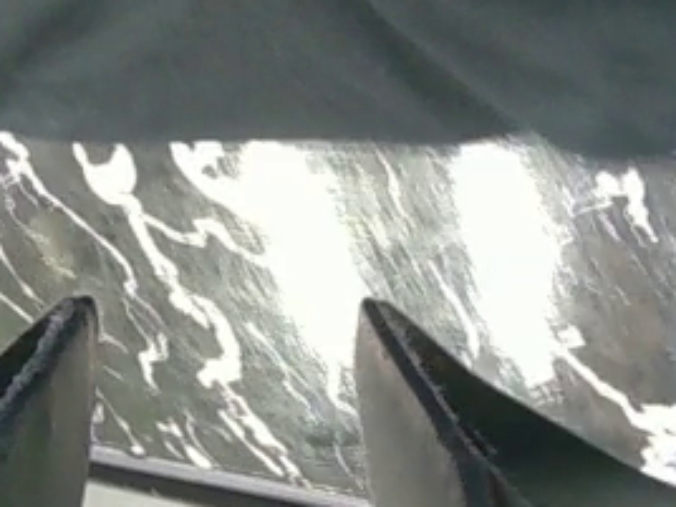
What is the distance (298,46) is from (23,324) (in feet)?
0.80

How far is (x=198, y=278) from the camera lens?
13.18 inches

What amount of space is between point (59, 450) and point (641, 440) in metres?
0.24

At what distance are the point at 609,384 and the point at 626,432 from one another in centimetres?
2.5

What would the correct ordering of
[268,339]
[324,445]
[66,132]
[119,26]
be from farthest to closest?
[324,445] → [268,339] → [66,132] → [119,26]

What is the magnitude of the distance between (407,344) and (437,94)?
98 millimetres

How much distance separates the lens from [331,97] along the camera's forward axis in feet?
0.73

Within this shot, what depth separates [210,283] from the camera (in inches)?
13.19

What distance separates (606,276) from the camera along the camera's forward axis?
0.27 m

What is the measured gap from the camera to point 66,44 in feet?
0.79

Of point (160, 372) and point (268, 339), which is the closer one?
point (268, 339)

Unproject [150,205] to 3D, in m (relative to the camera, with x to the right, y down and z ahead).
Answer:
(-0.060, -0.015, 0.311)

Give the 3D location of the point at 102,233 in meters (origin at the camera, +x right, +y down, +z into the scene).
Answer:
(-0.081, -0.007, 0.334)

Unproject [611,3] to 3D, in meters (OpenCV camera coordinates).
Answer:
(0.046, -0.042, 0.169)

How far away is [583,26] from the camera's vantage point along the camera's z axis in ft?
0.57

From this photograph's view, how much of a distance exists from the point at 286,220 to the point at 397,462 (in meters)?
0.18

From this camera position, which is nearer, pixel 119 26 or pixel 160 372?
pixel 119 26

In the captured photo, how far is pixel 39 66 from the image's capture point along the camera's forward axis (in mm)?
254

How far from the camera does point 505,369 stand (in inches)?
12.37

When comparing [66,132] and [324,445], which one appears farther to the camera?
[324,445]

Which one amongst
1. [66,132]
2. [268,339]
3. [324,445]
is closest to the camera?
[66,132]

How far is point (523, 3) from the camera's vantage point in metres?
0.17
